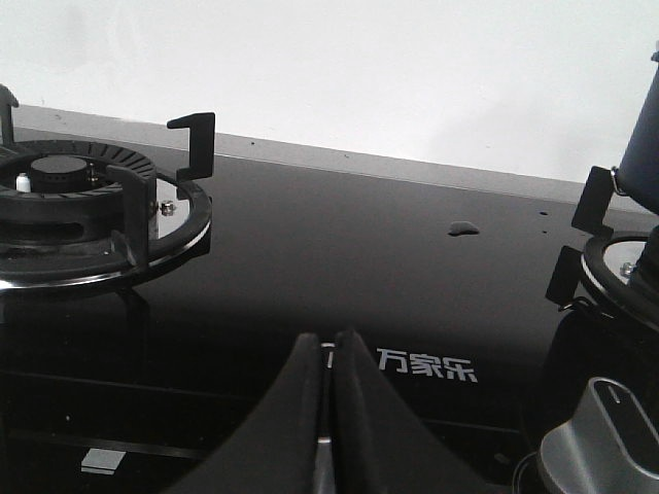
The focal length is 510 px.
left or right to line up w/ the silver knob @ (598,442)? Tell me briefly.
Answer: Right, I think.
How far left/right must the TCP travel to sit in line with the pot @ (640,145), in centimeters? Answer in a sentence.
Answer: That's 19.1 centimeters to the right.
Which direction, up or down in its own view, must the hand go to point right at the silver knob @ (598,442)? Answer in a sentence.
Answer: Go down to aim at the silver knob @ (598,442).
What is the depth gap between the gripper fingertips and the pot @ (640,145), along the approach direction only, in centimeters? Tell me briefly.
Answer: 20.7 centimeters along the approach axis.
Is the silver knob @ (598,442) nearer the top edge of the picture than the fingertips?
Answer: No.
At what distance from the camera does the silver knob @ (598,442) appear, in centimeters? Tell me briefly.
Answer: Estimated at 18.8 centimeters.
